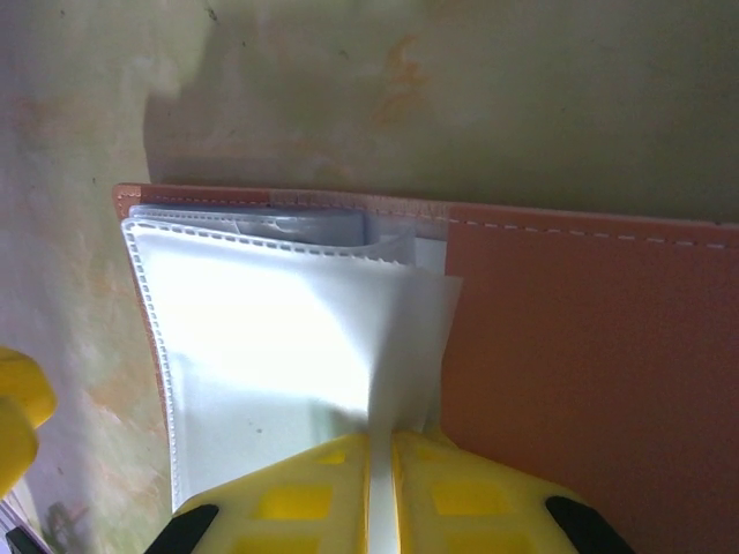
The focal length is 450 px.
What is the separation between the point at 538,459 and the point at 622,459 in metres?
0.013

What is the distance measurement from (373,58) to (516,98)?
0.027 m

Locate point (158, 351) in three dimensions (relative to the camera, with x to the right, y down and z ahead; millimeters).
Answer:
(-59, 20, 123)

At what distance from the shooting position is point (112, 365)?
18.0 cm

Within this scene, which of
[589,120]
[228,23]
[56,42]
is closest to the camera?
[589,120]

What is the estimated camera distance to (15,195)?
18.7 cm

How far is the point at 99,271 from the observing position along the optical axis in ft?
0.531

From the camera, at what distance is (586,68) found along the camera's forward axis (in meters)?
0.060

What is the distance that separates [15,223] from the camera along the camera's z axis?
0.196m

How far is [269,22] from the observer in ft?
0.288

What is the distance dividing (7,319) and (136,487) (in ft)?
0.406

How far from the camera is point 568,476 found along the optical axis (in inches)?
2.80

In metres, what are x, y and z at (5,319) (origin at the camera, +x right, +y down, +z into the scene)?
(-0.204, 0.023, 0.246)

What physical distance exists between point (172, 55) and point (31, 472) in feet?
1.138

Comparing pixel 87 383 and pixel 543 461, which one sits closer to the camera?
pixel 543 461

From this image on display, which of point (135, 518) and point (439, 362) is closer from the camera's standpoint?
point (439, 362)

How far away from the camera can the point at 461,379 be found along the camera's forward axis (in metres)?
0.077
